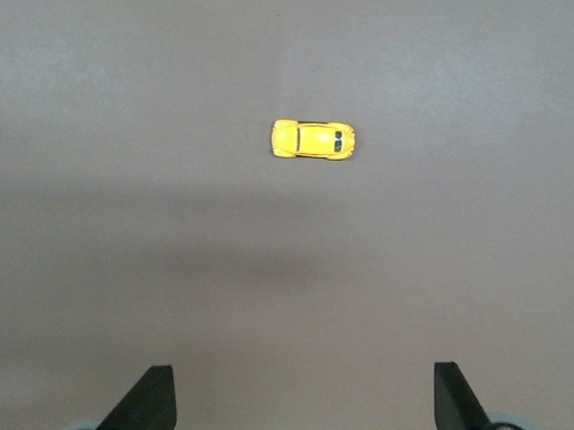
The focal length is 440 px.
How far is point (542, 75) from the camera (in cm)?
54.8
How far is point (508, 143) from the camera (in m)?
0.56
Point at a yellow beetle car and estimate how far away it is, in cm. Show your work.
Pixel: (294, 138)
Edge pixels: (271, 137), (353, 141)
Size in the image = √((353 − 271)² + (141 − 137)²) = 82 px
Physical size ≈ 10.1 cm
Distance from the camera = focal length × physical size ÷ size in the image = 440 × 10.1 ÷ 82 = 54.2 cm
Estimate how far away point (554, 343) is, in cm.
60.5
